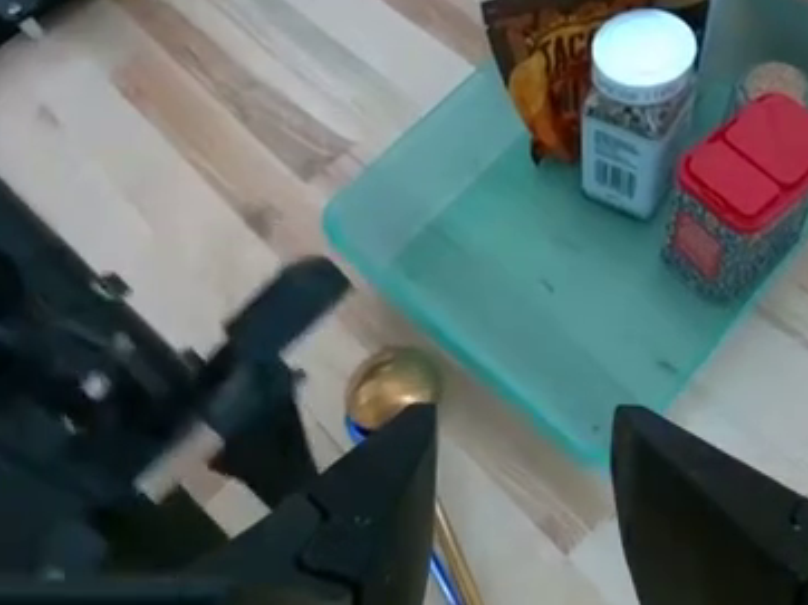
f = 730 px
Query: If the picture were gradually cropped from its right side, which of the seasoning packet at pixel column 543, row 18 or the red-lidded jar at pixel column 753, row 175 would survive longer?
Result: the seasoning packet
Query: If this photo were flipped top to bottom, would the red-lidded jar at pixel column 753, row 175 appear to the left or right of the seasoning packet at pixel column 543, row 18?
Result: right
